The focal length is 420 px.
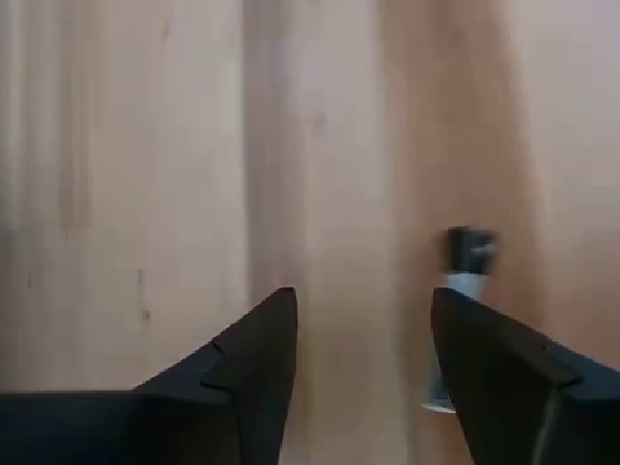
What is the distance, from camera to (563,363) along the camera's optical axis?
65mm

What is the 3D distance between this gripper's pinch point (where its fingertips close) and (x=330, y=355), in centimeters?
2.1

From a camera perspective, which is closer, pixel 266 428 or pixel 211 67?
pixel 266 428

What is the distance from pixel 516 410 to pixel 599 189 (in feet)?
0.29

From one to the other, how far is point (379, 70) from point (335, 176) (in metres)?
0.04

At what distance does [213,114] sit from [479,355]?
10.0cm

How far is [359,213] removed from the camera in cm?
12.4

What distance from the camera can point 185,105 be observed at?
0.429 ft

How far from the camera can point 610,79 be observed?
4.97 inches

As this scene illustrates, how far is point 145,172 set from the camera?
5.05 inches

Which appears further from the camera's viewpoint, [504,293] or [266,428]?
[504,293]

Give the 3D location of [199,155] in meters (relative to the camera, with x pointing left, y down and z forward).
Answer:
(0.033, -0.023, 0.128)

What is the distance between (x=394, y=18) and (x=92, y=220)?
0.11 metres

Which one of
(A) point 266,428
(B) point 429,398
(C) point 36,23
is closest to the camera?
(A) point 266,428

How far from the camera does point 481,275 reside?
0.12 meters

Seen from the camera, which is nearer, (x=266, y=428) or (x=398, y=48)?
(x=266, y=428)

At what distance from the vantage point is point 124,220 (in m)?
0.13

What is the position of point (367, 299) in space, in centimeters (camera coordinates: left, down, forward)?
(-1.7, 1.9, 12.0)

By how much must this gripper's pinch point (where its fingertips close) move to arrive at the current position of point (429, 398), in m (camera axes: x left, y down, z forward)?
(-0.018, 0.027, 0.006)

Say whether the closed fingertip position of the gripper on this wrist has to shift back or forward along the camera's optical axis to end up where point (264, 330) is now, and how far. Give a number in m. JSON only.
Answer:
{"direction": "back", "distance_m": 0.030}

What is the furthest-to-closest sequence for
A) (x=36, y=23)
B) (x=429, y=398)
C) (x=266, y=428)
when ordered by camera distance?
(x=36, y=23) > (x=429, y=398) > (x=266, y=428)

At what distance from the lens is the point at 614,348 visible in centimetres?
11.5

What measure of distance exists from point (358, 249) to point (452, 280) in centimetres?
2.8

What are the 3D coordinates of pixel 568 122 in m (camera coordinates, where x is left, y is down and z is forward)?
(-0.079, -0.034, 0.125)

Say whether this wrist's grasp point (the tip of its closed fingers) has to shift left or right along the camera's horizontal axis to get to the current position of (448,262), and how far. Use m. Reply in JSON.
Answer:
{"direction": "right", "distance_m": 0.024}

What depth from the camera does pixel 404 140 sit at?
0.414 feet

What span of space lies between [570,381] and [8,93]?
6.50 inches
